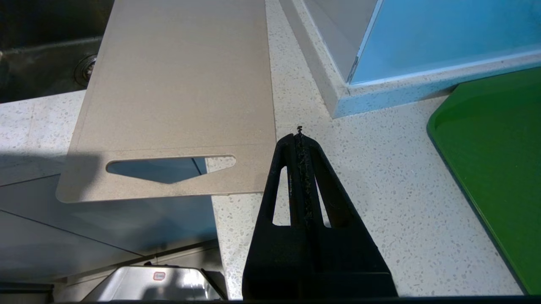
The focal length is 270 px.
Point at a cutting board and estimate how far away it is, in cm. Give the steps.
Location: (177, 104)
Edge pixels: (83, 101), (272, 101)
Span in the image = 272 − 83 = 189 px
Actual span ≈ 25.5 cm
Distance = focal length × actual span / span in the image = 270 × 25.5 / 189 = 36.4 cm
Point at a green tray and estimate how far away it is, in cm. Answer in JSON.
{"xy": [483, 127], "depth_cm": 36.5}
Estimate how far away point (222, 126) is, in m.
0.348
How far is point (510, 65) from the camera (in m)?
0.367
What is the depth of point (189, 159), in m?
0.331
